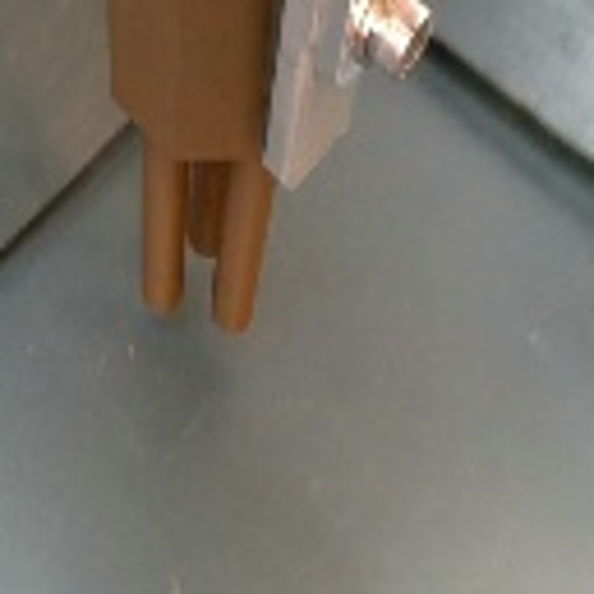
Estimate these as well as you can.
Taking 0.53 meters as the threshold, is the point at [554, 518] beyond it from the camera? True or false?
False

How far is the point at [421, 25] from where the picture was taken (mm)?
112 millimeters

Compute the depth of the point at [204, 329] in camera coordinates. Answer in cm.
21.9 centimeters

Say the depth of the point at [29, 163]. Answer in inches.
8.2 inches

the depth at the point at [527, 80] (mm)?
265 millimeters

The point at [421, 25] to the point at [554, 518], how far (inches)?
5.5 inches

